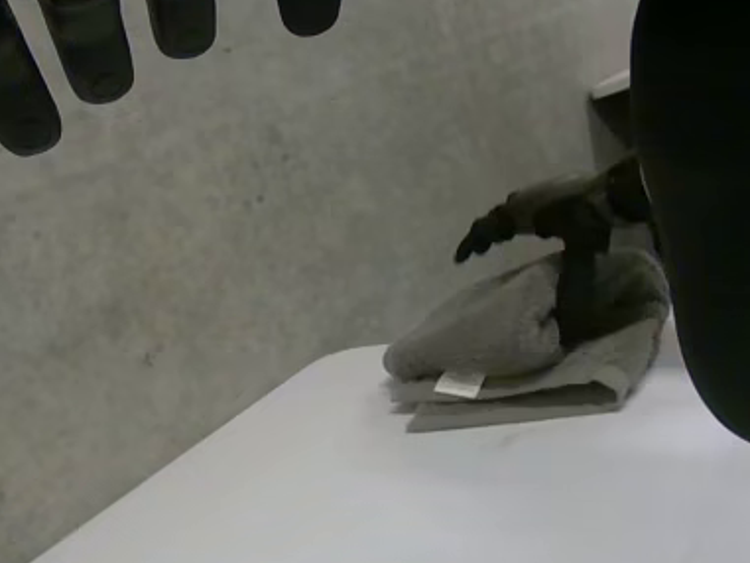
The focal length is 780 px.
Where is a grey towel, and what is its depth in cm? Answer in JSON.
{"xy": [495, 329], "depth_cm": 59.2}
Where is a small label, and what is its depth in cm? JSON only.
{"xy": [455, 384], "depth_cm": 62.7}
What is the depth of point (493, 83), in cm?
134.8
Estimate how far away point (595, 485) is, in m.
0.46
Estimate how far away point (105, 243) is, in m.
0.78
